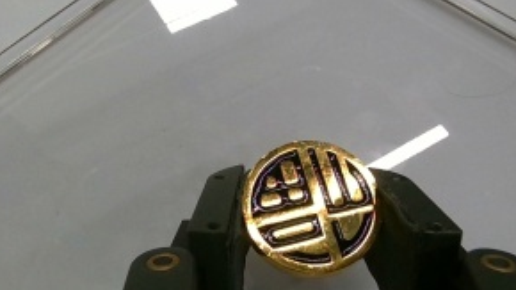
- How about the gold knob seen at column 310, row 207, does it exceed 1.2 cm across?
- yes
